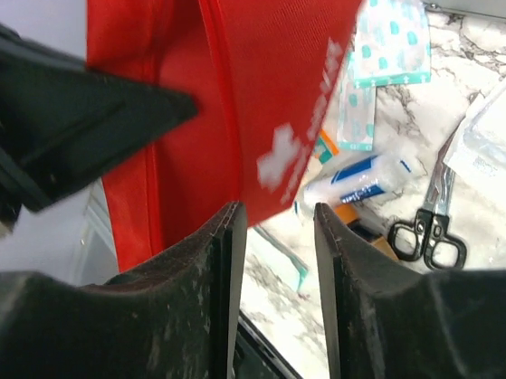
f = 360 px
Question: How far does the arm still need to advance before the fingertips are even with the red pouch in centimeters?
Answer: around 5.2 cm

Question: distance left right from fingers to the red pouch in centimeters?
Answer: left 1.4 cm

